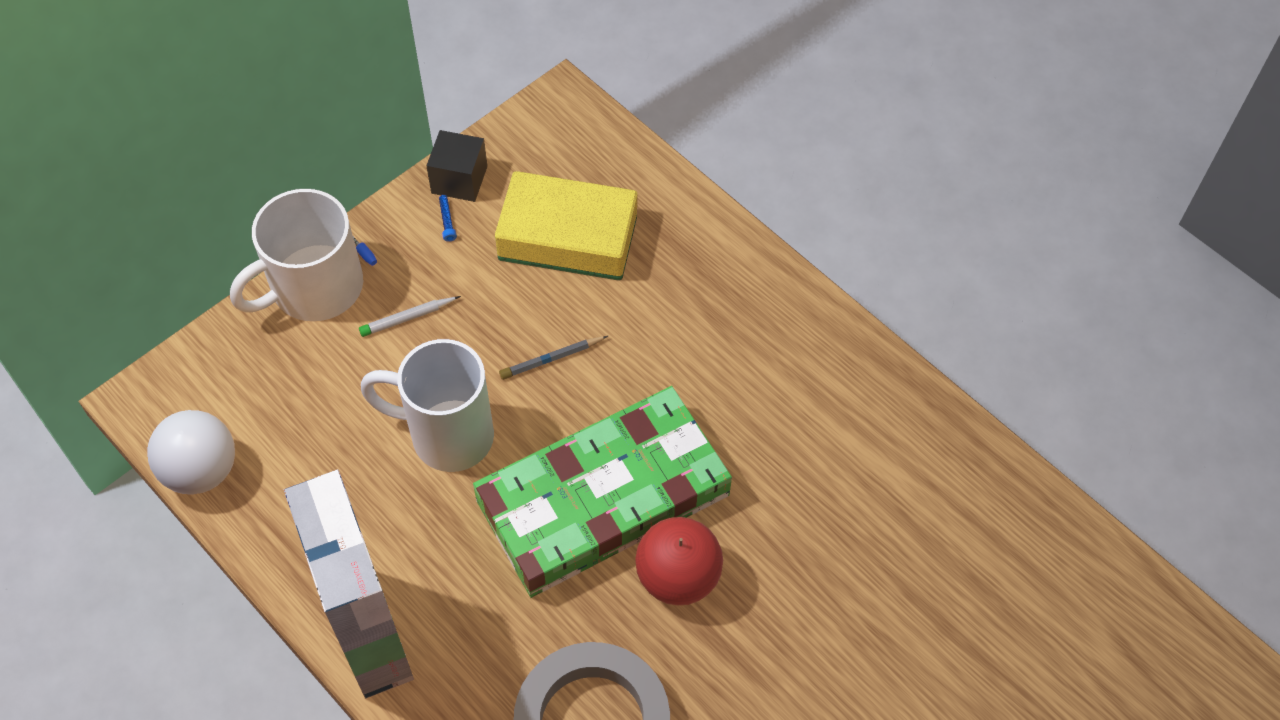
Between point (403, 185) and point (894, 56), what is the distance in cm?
109.3

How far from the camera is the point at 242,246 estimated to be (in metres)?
1.787

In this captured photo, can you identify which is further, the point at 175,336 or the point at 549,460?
the point at 175,336

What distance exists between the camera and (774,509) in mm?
1239

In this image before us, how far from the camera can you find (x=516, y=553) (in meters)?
1.179

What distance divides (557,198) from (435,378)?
0.679 ft

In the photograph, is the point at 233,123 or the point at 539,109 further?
the point at 233,123

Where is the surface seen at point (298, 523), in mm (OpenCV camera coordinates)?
(-228, 109, 1032)

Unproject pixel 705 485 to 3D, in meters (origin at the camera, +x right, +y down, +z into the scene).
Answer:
(0.051, 0.098, 1.209)

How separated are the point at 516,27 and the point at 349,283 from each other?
3.534 feet

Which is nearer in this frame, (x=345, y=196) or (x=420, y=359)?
(x=420, y=359)

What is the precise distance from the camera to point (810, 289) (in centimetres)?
134.5

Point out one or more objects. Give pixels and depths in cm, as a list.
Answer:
- bolt (447, 220): 136.7 cm
- ball (191, 452): 119.1 cm

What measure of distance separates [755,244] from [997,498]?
30.9cm

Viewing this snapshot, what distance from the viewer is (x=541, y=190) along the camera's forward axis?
4.425 feet

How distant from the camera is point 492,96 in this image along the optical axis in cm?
222.8

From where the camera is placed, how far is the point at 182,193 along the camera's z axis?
165.0 cm

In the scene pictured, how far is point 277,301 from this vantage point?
1.322 metres
